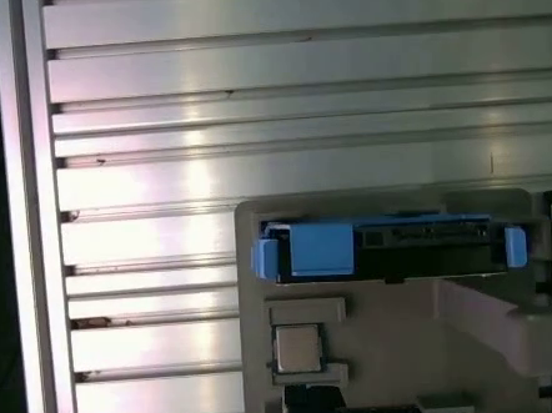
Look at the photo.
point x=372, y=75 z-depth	36.7cm
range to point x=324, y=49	36.7cm
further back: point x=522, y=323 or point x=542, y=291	Point x=542, y=291
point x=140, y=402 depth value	36.4cm
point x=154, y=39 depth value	36.6cm
